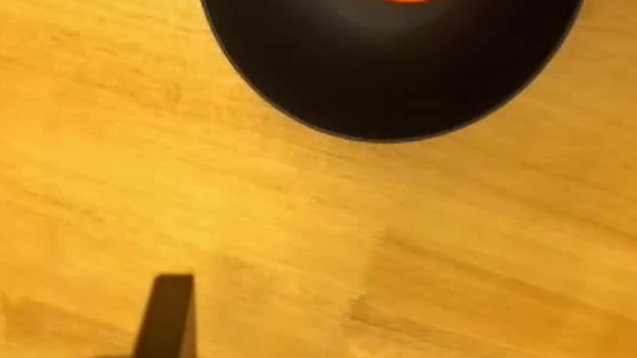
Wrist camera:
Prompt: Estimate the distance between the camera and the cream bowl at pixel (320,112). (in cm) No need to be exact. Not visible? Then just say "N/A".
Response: N/A

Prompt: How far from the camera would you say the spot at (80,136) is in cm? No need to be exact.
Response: Roughly 50 cm from the viewpoint.

